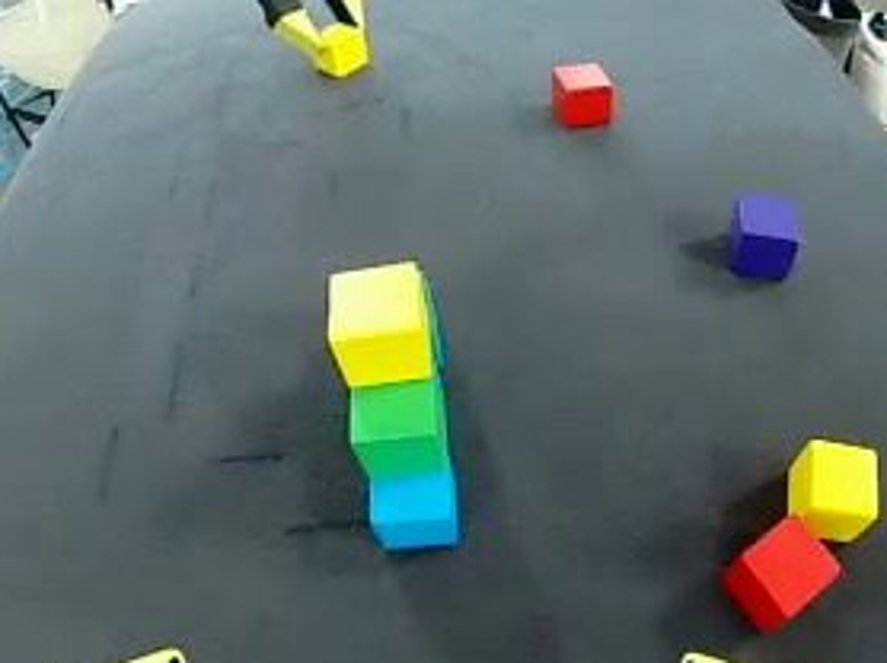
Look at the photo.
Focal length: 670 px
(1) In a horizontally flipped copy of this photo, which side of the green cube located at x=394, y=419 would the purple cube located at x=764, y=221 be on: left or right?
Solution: left
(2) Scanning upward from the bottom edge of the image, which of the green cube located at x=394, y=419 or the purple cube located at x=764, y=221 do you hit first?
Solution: the green cube
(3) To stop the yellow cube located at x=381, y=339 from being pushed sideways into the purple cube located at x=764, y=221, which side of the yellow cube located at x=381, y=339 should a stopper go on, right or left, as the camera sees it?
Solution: right
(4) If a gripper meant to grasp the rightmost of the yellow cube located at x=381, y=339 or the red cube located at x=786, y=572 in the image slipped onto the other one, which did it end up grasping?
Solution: the yellow cube
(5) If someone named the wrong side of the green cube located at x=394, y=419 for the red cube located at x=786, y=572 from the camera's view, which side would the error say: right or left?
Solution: left
